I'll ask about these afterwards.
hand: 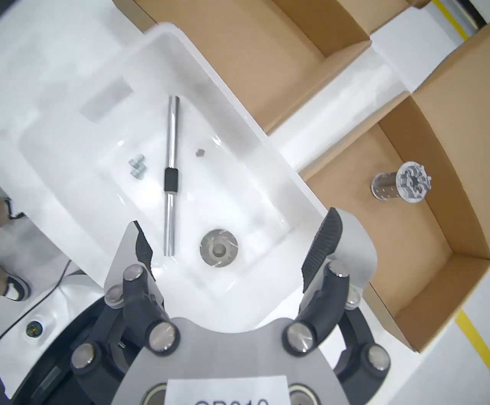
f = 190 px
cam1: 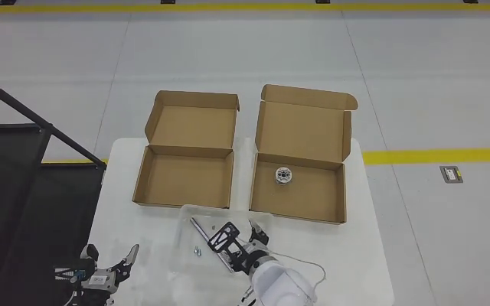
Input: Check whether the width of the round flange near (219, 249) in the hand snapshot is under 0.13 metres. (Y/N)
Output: Y
